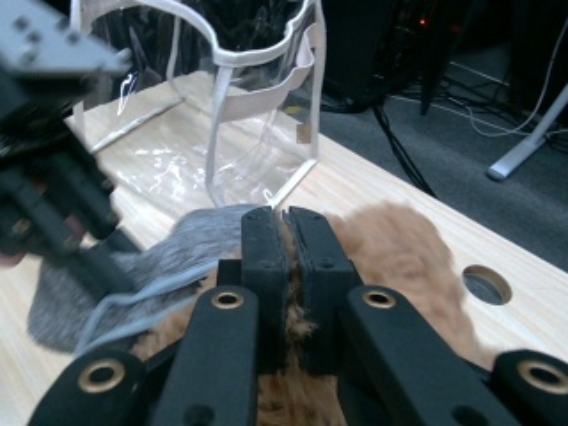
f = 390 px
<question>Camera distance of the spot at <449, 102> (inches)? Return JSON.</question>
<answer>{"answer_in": 81.8}</answer>
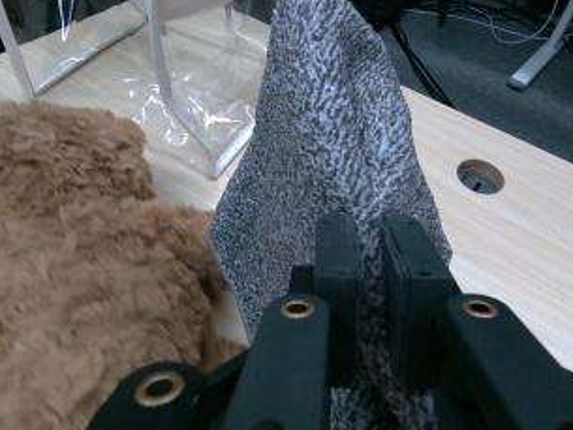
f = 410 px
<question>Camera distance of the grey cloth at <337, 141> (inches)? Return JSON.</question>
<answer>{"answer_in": 4.7}</answer>
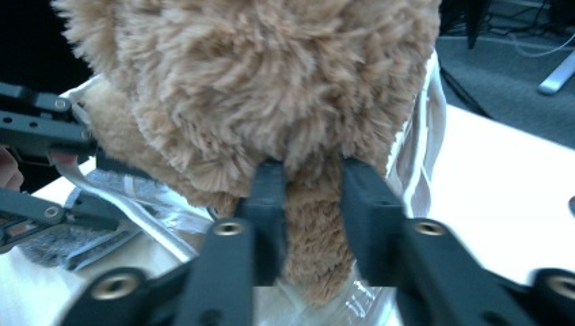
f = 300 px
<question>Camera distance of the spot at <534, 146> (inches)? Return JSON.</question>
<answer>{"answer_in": 14.6}</answer>
